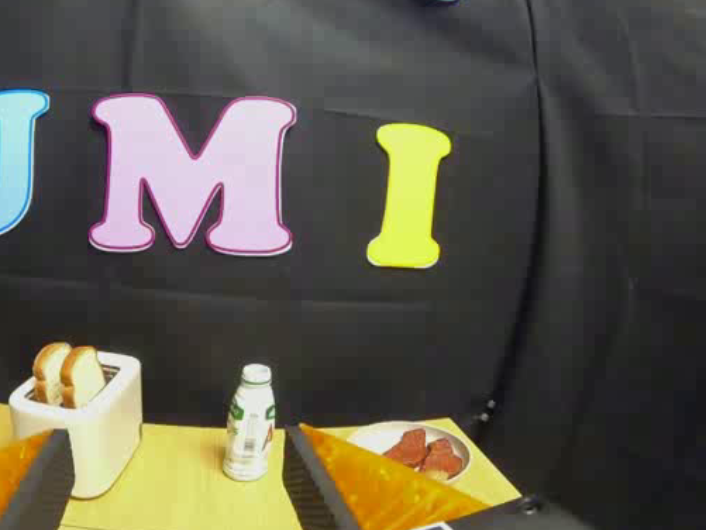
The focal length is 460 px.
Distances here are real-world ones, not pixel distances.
distance from the spot at <30, 209> to the spot at <437, 226> is roughly 31.6 in
The image puts the spot at <510, 316> at a depth of 42.1 in.
The direct distance between the spot at <131, 168> and the spot at <510, 316> works out to 36.3 in.
Looking through the camera, the spot at <193, 305> is about 30.8 in away.
